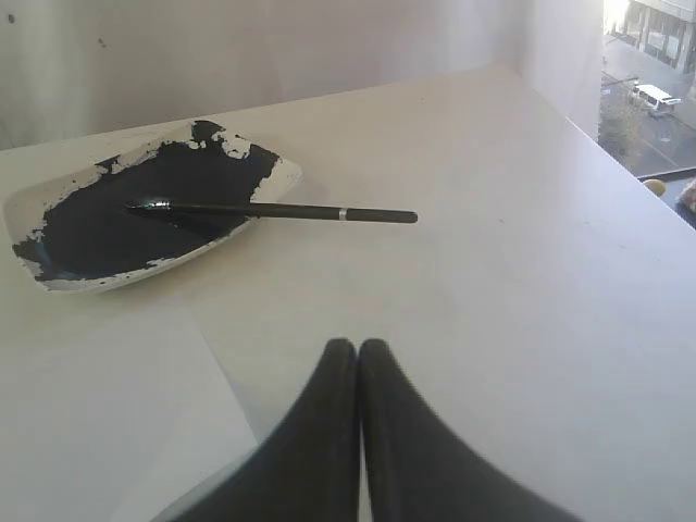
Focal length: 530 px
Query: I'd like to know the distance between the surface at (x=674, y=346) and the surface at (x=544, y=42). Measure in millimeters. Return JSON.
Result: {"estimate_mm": 598}
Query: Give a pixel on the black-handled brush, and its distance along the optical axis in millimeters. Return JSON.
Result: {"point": [285, 212], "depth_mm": 432}
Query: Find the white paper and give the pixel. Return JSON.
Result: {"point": [99, 404]}
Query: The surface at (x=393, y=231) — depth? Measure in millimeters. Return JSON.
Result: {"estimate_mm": 446}
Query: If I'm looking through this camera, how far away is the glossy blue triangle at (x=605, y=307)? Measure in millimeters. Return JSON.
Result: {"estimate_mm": null}
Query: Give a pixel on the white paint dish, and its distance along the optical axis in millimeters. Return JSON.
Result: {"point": [273, 173], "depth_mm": 531}
